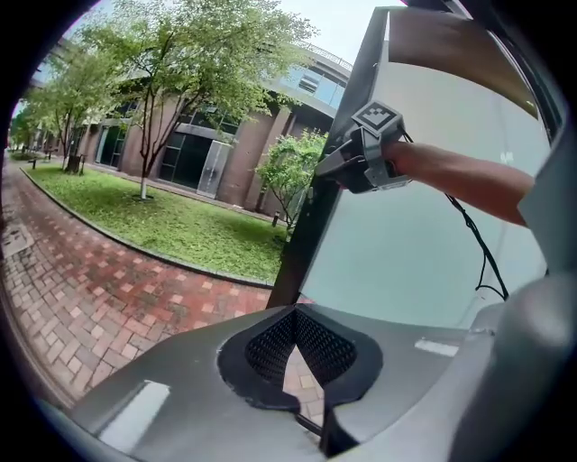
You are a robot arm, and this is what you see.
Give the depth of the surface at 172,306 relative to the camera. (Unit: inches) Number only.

32.7

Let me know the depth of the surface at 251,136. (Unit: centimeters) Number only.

535.1

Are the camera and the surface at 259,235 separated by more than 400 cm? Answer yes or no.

No

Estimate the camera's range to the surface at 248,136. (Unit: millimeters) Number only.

5330

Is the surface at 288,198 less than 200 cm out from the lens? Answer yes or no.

No

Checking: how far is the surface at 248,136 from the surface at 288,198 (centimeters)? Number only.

464.9

